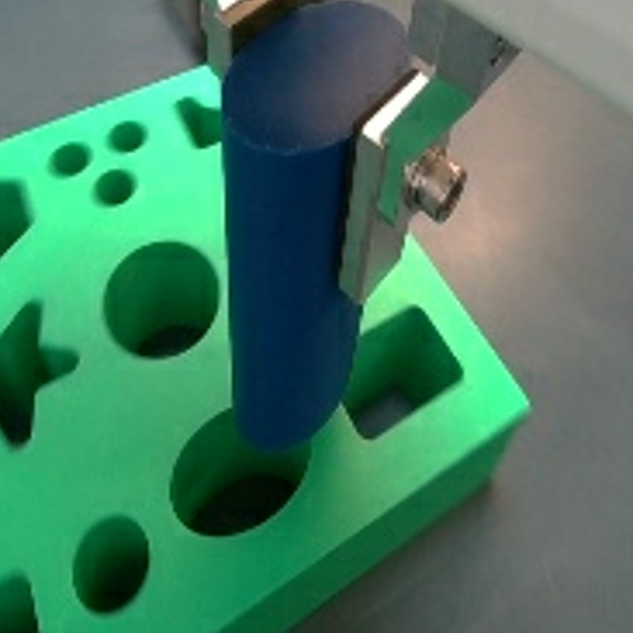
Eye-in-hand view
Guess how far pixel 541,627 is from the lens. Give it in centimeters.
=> About 23.7 centimeters.
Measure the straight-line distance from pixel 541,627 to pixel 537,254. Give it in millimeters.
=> Roughly 172 millimeters in a straight line.
